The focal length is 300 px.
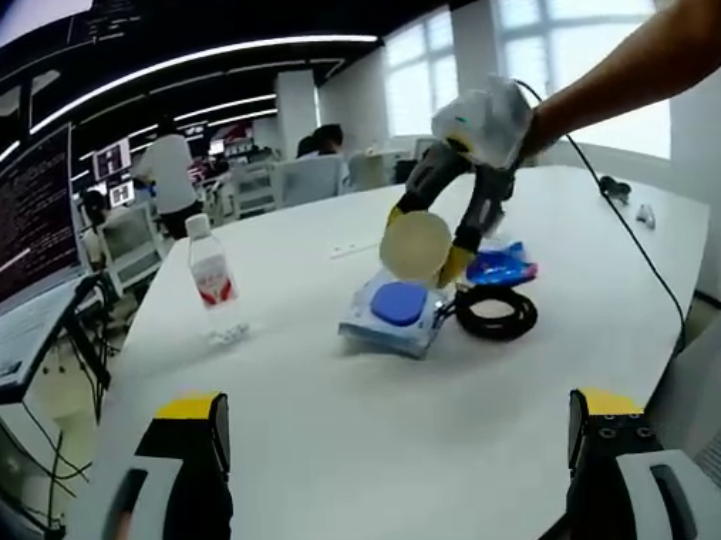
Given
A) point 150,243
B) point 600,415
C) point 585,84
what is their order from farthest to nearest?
point 150,243
point 585,84
point 600,415

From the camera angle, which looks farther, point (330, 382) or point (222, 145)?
point (222, 145)

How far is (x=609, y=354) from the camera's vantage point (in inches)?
9.98

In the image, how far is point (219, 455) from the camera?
73mm

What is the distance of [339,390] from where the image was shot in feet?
0.98

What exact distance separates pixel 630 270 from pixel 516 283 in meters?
0.26

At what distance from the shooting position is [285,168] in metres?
1.66

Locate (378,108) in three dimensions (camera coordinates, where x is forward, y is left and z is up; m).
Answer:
(4.599, -0.266, 2.739)

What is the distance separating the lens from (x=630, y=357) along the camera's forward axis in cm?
23.6

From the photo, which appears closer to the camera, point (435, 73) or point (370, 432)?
point (370, 432)

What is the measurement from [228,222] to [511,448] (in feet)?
11.42

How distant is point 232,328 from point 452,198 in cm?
82.6

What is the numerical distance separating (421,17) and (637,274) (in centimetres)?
427.5

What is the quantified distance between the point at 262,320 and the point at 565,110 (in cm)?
48.4

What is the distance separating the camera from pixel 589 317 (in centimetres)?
32.0

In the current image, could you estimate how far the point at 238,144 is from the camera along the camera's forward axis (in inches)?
228.26

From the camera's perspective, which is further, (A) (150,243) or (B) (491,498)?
(A) (150,243)

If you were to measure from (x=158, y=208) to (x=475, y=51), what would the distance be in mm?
3530

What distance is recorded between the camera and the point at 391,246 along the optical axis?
0.29 m

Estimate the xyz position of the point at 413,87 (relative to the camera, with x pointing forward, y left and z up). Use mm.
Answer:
(3674, -694, 2600)

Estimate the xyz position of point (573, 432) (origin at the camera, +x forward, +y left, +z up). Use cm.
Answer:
(7.8, -7.7, -6.1)

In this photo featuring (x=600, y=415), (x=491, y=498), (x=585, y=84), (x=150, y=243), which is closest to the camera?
(x=600, y=415)

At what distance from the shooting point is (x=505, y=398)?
247mm
